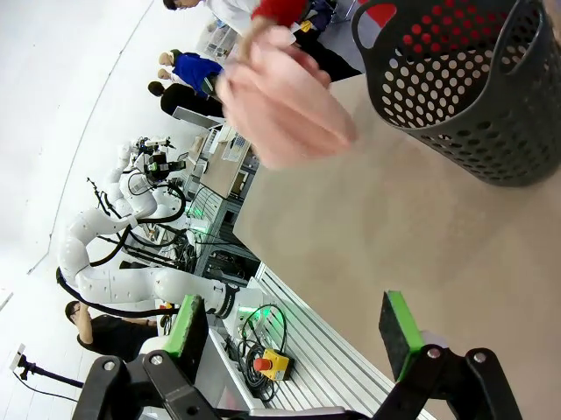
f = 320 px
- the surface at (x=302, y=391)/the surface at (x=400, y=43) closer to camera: surface at (x=400, y=43)
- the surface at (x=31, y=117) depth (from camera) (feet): 8.3
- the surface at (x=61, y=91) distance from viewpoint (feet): 8.7
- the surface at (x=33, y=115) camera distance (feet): 8.4
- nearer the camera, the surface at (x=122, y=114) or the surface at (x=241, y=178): surface at (x=241, y=178)
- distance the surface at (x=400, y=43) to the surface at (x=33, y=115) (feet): 12.1
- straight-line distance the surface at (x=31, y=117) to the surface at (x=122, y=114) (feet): 3.6
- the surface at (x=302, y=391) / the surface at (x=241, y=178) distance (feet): 5.3
